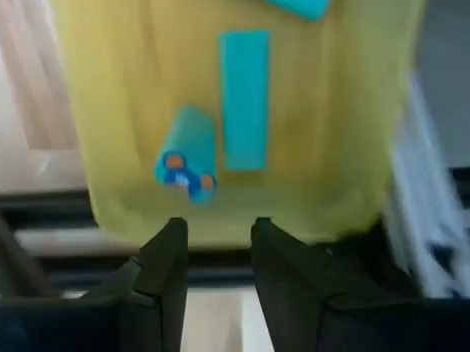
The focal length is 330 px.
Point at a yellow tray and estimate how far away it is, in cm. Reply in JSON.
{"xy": [118, 110], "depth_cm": 18.1}
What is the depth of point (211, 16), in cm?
17.4
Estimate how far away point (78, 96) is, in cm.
13.5
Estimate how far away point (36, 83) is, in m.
0.193
